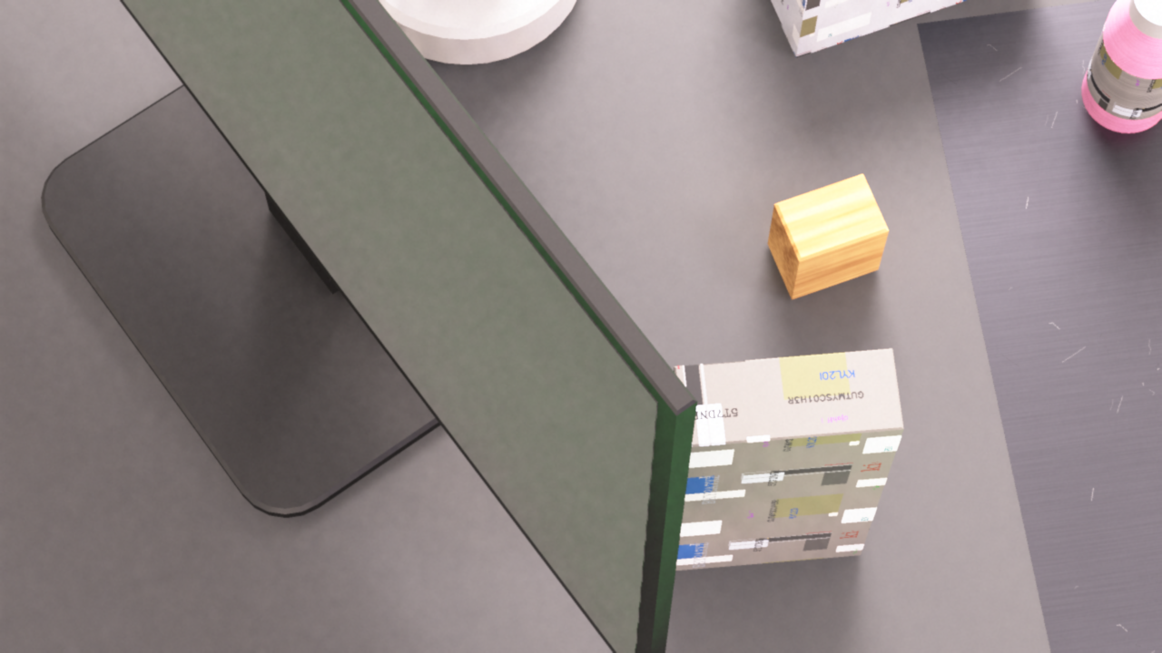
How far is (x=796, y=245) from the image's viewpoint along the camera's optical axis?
1279 mm

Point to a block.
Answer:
[827, 236]

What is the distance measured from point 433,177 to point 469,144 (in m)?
0.06

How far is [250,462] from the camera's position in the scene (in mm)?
1280

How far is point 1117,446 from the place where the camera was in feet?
4.25

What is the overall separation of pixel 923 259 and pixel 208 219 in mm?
348

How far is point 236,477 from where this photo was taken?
1.28 meters

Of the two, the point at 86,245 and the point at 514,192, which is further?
the point at 86,245

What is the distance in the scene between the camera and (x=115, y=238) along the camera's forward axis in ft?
4.34

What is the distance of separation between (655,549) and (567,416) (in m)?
0.06

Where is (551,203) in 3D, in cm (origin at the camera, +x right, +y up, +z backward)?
(-1.4, 6.0, -134.0)

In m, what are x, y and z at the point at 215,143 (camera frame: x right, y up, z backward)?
(-0.179, 0.090, -1.341)

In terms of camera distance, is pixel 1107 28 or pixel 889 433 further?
pixel 1107 28

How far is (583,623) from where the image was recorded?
4.143 feet

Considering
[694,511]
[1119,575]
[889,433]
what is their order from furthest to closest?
[1119,575] > [694,511] > [889,433]

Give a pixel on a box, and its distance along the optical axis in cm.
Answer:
(787, 457), 113.0 cm

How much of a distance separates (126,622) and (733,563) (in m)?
0.28

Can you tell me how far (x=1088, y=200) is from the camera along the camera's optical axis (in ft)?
4.40

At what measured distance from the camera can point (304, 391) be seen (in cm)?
129.3
